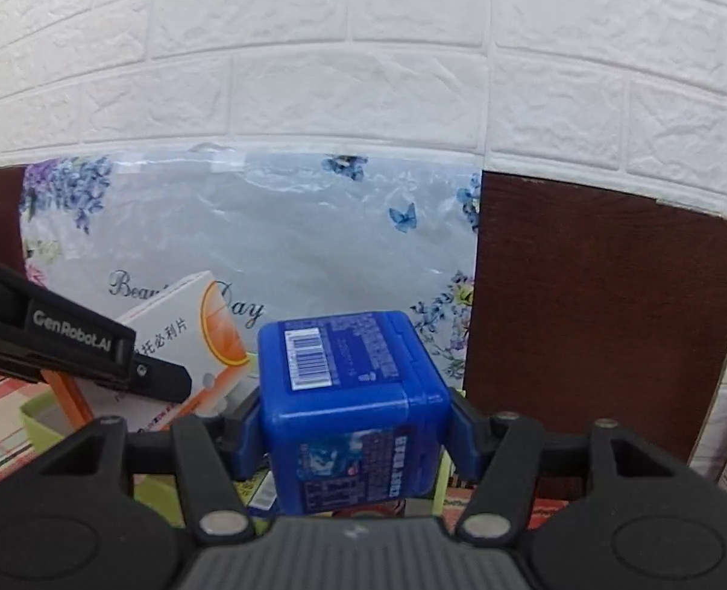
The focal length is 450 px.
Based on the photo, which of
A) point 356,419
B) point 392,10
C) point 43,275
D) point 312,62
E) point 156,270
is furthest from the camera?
point 43,275

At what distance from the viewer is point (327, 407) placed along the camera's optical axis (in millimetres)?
109

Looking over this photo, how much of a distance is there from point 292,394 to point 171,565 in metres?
0.069

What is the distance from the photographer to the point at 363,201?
0.301 m

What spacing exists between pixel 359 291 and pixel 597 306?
168 millimetres

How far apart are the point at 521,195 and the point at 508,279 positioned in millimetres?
57

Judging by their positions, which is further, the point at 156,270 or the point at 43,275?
the point at 43,275

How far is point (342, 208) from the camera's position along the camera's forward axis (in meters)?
0.306

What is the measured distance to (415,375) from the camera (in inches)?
4.76

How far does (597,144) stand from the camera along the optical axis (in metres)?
0.269

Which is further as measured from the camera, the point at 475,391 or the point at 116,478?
the point at 475,391

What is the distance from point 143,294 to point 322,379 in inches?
12.51

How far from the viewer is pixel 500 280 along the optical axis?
11.47 inches

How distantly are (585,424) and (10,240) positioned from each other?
0.641 m

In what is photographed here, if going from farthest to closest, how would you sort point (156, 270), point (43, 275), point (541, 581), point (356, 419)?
1. point (43, 275)
2. point (156, 270)
3. point (356, 419)
4. point (541, 581)

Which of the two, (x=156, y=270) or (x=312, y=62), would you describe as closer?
(x=312, y=62)

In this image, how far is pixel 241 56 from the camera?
1.045 ft

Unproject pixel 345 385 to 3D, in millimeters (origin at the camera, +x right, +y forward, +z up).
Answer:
(-5, 118, -24)

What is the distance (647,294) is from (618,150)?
10.2 cm

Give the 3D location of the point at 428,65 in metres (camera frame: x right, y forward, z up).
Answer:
(0.047, 0.286, 0.162)

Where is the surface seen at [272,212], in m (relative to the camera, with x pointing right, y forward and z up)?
(-0.066, 0.320, 0.060)

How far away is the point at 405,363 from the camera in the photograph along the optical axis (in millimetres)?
125

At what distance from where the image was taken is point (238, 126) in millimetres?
336
